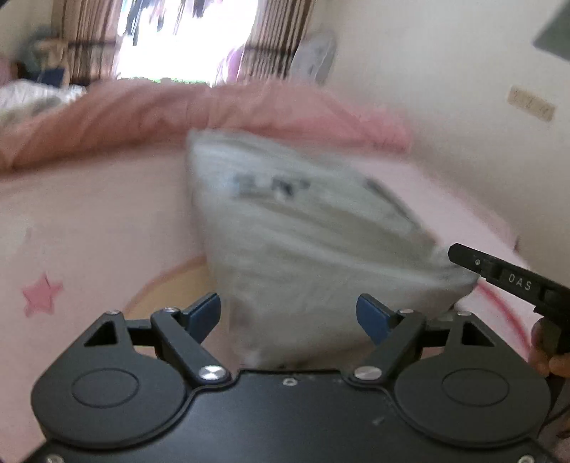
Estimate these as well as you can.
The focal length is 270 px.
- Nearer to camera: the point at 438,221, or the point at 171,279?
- That would be the point at 171,279.
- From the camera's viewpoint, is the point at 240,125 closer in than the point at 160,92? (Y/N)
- N
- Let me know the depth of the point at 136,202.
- About 30 centimetres from the camera.
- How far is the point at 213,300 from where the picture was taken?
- Estimated at 12 centimetres.
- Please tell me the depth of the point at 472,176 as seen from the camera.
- The camera is 113 centimetres from the point at 472,176.
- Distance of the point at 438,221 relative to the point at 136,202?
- My estimate is 52 centimetres.
